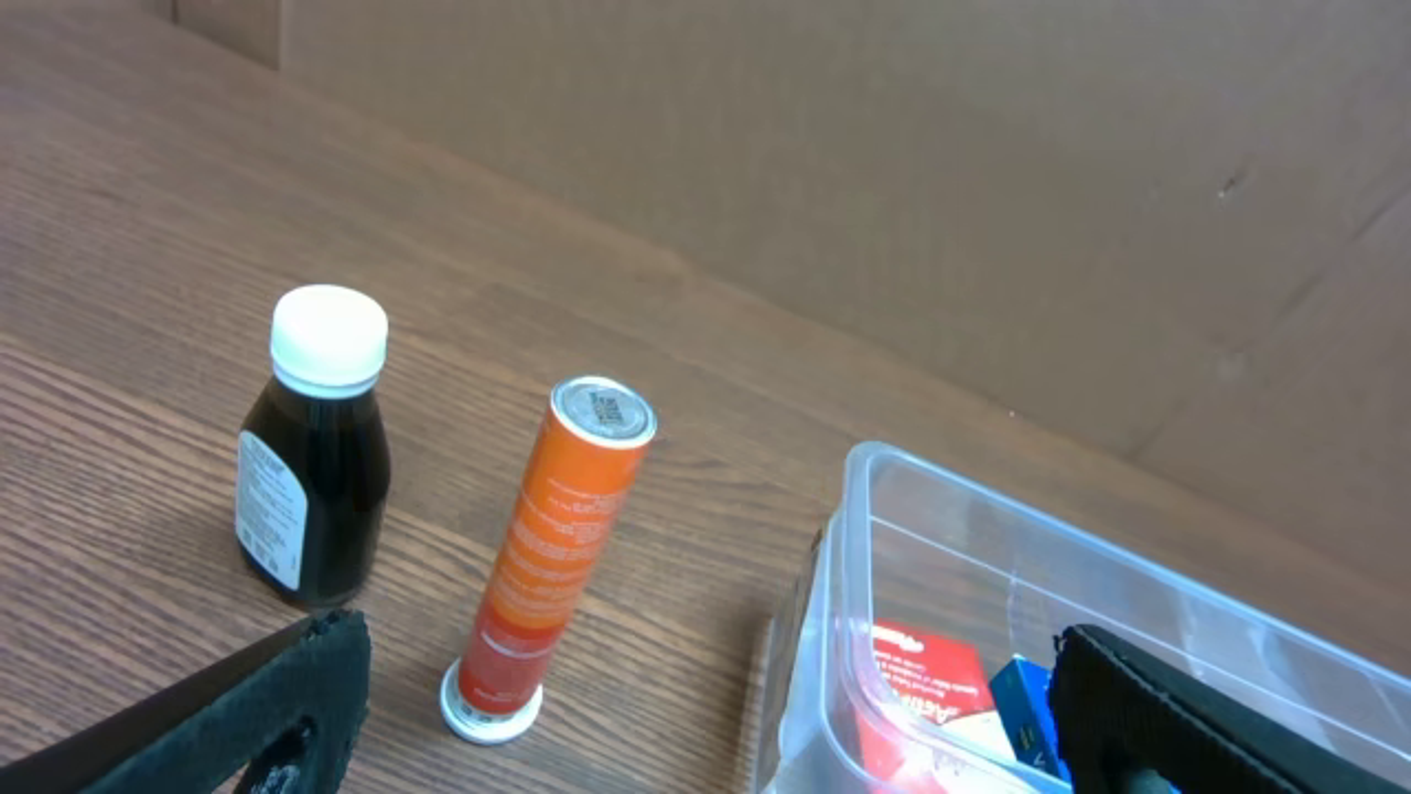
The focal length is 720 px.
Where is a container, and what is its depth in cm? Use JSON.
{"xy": [938, 559], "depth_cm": 29.2}
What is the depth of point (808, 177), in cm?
56.3
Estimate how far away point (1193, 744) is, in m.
0.068
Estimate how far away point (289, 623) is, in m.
0.246
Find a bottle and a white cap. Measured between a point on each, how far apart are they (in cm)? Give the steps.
Bottle: at (316, 464), depth ≈ 21.5 cm
White cap: at (331, 320), depth ≈ 20.4 cm
Difference across the image ≈ 4.3 cm
Depth difference = 21.5 − 20.4 = 1.1 cm
Distance = √(difference across the image² + depth difference²) = √(4.3² + 1.1²) = 4.4 cm
